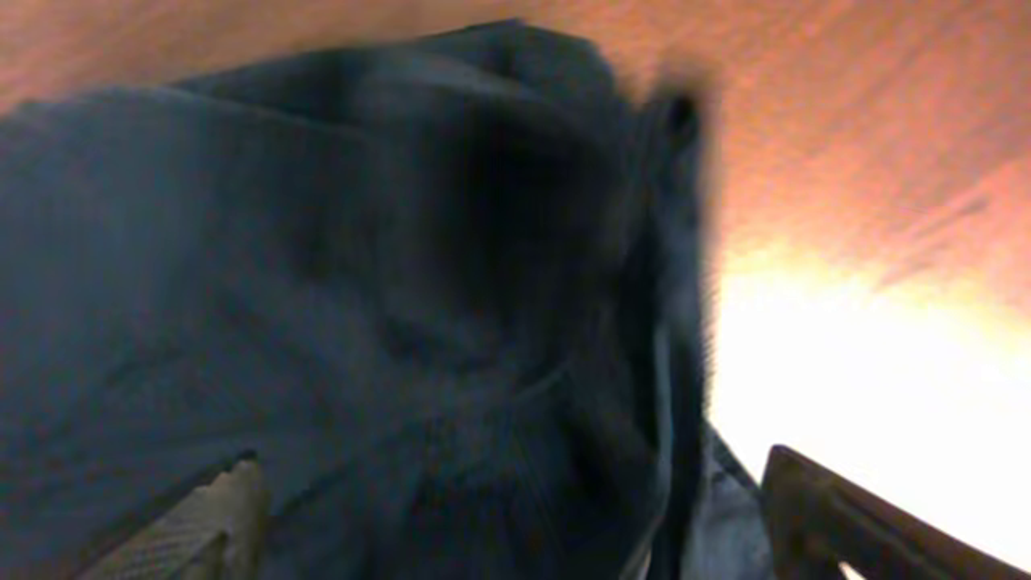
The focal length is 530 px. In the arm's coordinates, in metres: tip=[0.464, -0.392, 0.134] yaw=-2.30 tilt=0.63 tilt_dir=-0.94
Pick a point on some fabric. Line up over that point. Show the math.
Fabric: at (348, 247)
Where the gripper would land: (467, 417)
Error right in the picture ≈ -0.053 m
Error up in the picture ≈ 0.071 m
Picture right, in the arm's axes = (cos(yaw), sin(yaw)) = (cos(-2.30), sin(-2.30)) = (-0.666, -0.746)
Picture up, in the arm's axes = (-sin(yaw), cos(yaw)) = (0.746, -0.666)
Move = error right × picture right + error up × picture up = -0.053 × (-0.666, -0.746) + 0.071 × (0.746, -0.666) = (0.088, -0.008) m
Goal = tip + move = (0.464, -0.392) + (0.088, -0.008) = (0.552, -0.400) m
Length of the move = √(0.088² + (-0.008)²) = 0.088 m
Lined up before the move (within 0.02 m)? 0.088 ≥ 0.02, so no
